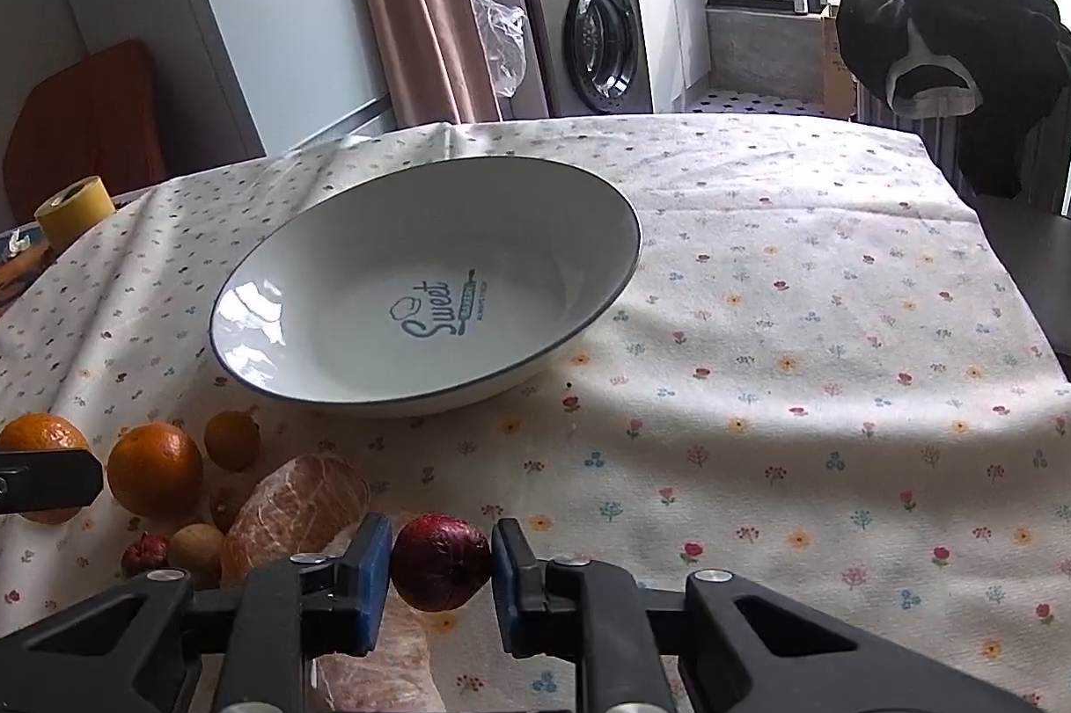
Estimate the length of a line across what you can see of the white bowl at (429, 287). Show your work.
Physical size ≈ 19.8 cm
Edges: (218, 358), (636, 219)
Apparent size = √((636 - 218)² + (358 - 219)²) = 441 px
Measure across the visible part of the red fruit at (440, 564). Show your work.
Physical size ≈ 1.9 cm
Edges: (440, 514), (440, 610)
Apparent size = 610 - 514 = 96 px
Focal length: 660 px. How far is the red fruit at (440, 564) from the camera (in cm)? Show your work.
Distance = focal length · physical size / apparent size = 660 · 1.9 / 96 = 13.1 cm
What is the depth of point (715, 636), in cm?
7.2
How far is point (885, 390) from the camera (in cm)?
21.8
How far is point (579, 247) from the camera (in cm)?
31.2
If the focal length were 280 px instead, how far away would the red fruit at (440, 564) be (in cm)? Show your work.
Distance = focal length · physical size / apparent size = 280 · 1.9 / 96 = 5.5 cm
